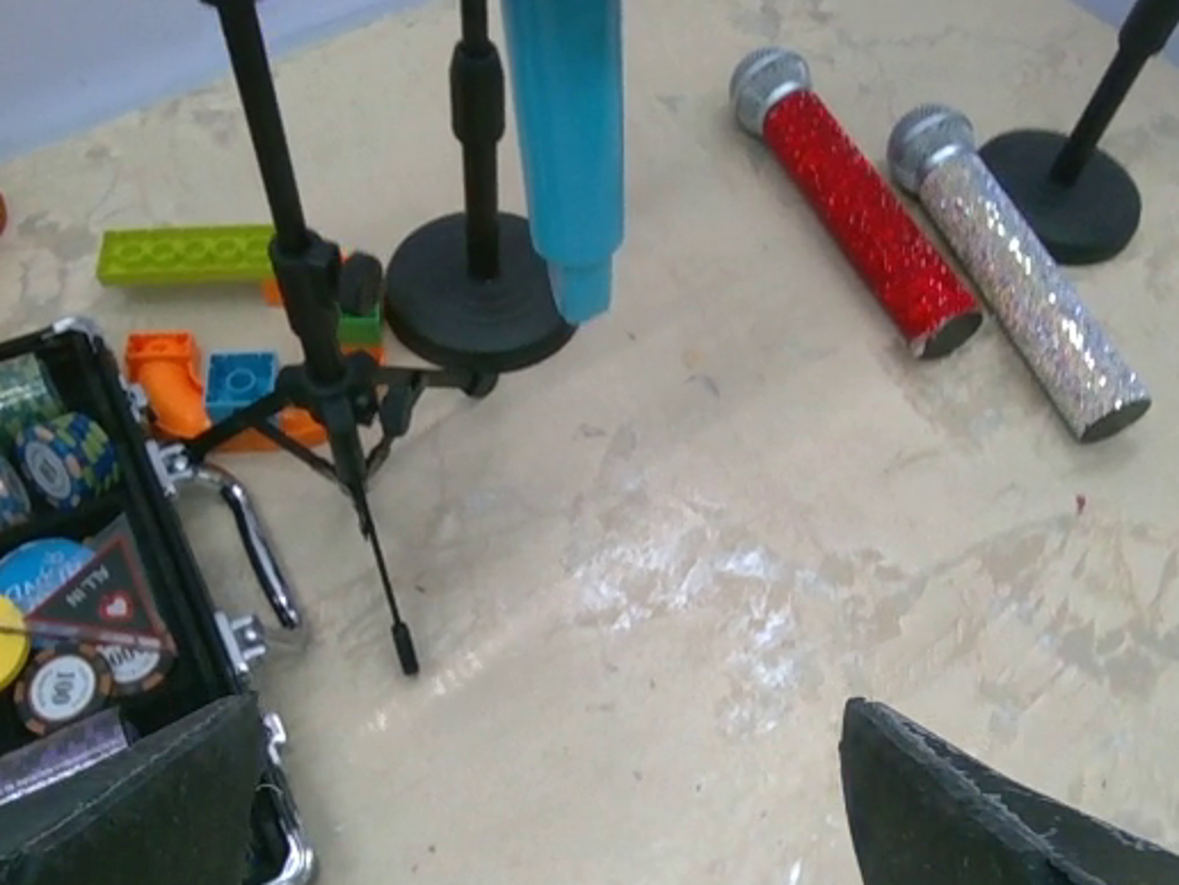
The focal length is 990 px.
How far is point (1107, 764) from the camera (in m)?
0.44
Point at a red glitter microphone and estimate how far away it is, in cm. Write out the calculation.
Position in the image: (928, 303)
Edges: (823, 223), (882, 180)
Span in pixels = √((882 - 823)² + (223 - 180)²) = 73 px
True span ≈ 4.0 cm
Depth = focal length × true span / span in pixels = 990 × 4.0 / 73 = 54.2 cm
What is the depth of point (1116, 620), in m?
0.48
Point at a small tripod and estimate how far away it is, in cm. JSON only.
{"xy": [350, 389], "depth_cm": 39.2}
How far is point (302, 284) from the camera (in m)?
0.34
